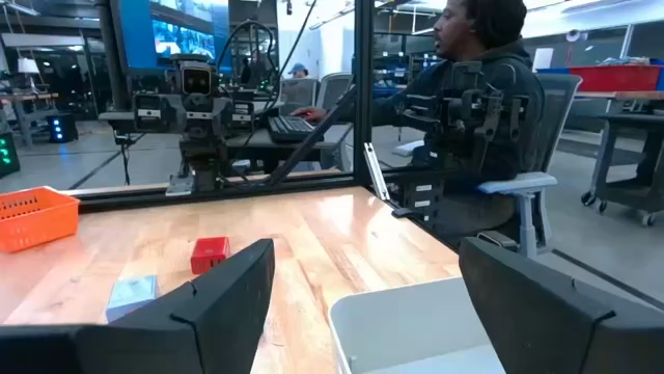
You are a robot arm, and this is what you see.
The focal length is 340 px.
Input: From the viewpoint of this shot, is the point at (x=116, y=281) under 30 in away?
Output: yes
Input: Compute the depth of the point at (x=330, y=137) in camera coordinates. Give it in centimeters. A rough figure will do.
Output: 106 cm
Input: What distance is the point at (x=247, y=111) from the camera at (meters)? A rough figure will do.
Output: 0.59 m
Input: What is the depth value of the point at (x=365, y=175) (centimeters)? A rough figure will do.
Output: 84 cm
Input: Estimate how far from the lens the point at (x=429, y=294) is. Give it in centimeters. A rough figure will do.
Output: 30 cm
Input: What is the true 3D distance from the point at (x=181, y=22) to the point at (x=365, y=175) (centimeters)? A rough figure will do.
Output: 95 cm
